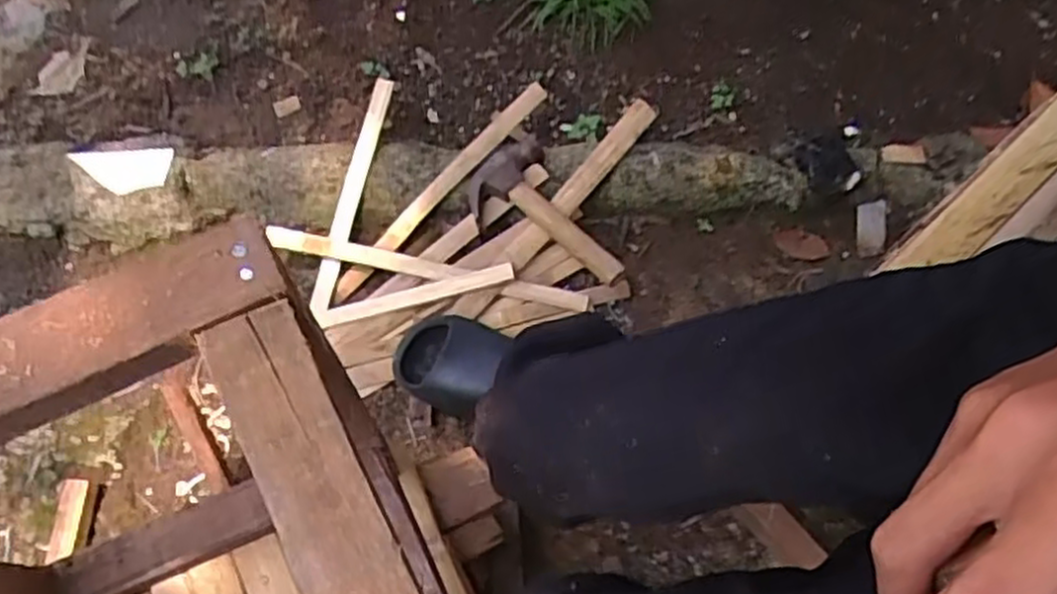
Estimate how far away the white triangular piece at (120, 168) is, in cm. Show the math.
Opposite edges: (67, 158), (174, 153)
Physical size: about 13.2 cm
Size in the image = sqrt((174 - 67)^2 + (158 - 153)^2) = 107 px
Focal length: about 780 px
Depth = focal length * physical size / size in the image = 780 * 13.2 / 107 = 96.2 cm
